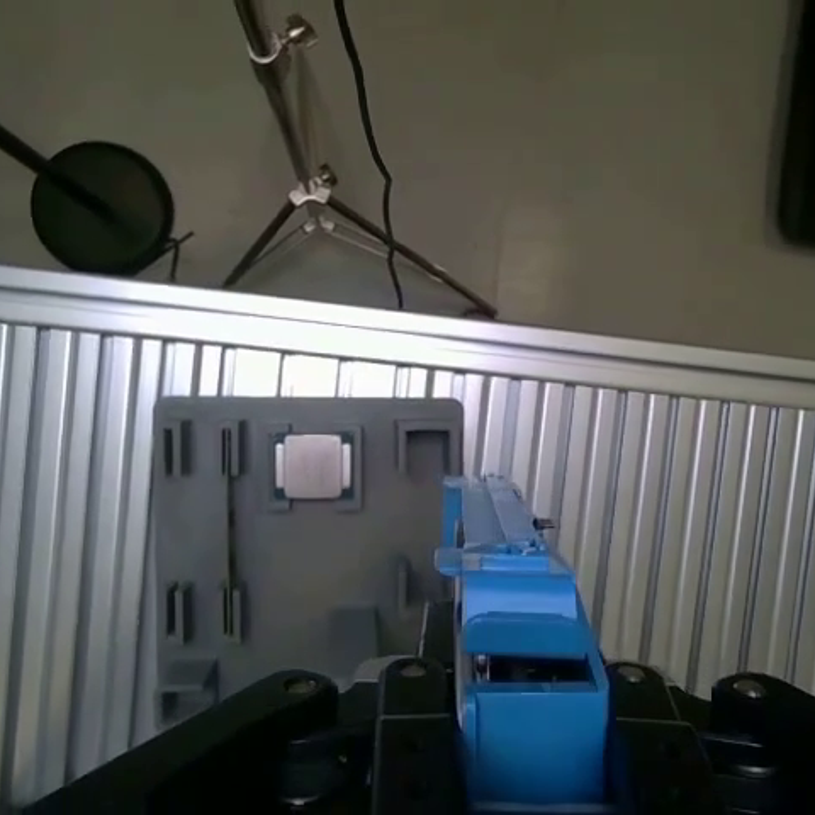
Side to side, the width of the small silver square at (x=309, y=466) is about 4.4 cm.
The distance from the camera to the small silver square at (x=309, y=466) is 44.1 cm.
